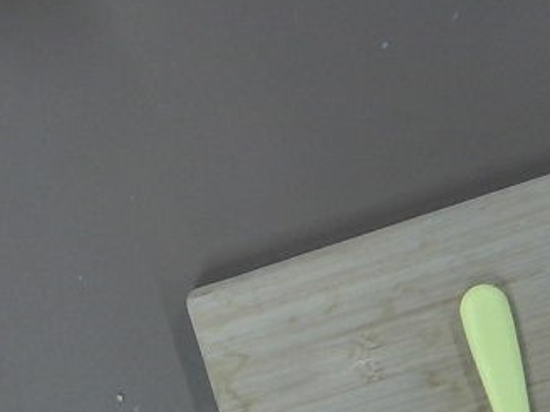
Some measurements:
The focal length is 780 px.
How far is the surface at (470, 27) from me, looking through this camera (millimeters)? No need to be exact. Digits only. 370
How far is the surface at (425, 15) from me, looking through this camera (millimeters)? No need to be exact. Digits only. 370
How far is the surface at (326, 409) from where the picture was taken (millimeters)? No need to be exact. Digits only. 362
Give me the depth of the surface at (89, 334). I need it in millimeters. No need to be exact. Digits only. 377
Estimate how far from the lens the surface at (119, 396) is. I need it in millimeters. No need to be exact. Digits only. 378
